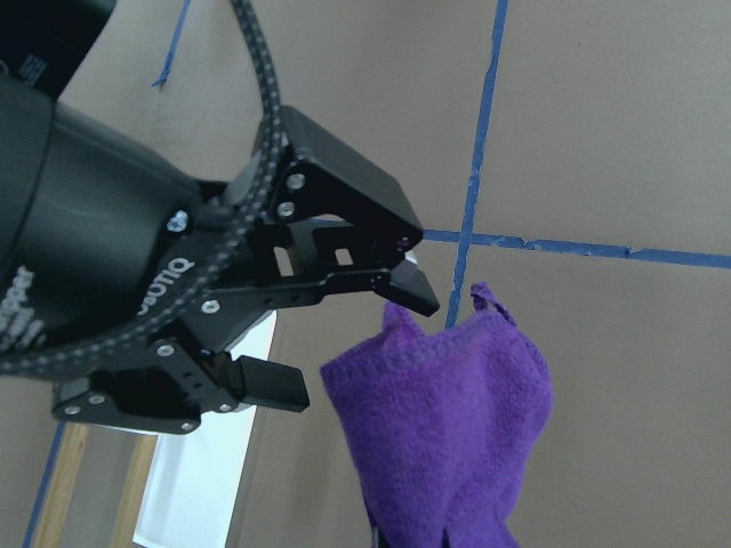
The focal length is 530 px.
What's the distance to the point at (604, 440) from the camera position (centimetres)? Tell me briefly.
Its depth is about 39.0 centimeters.
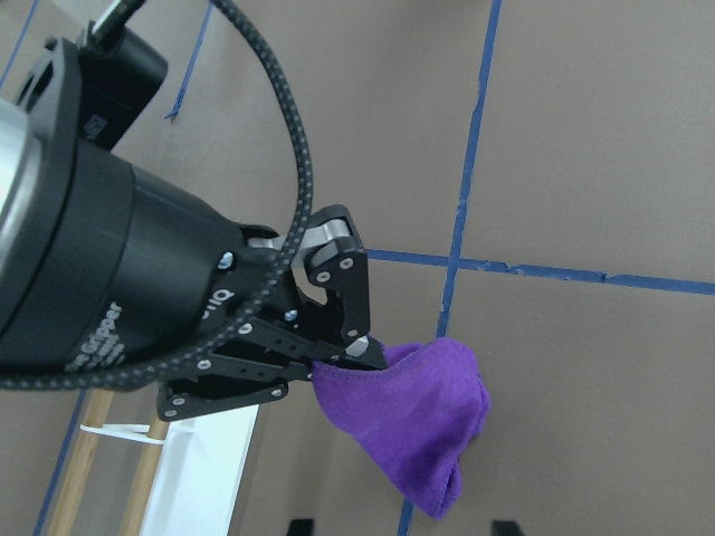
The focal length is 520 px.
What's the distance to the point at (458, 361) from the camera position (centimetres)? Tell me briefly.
Its depth is about 30.6 centimeters.
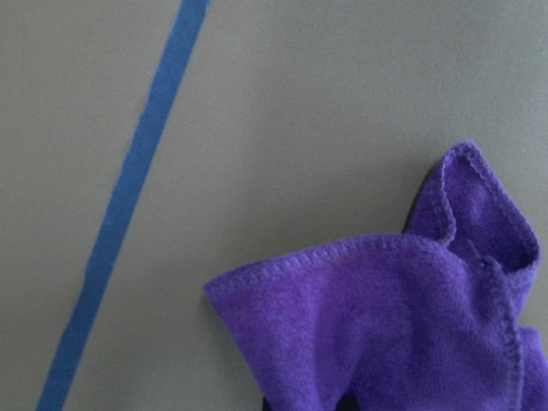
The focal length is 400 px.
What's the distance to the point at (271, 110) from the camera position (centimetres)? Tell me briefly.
Its depth is about 15.9 centimeters.
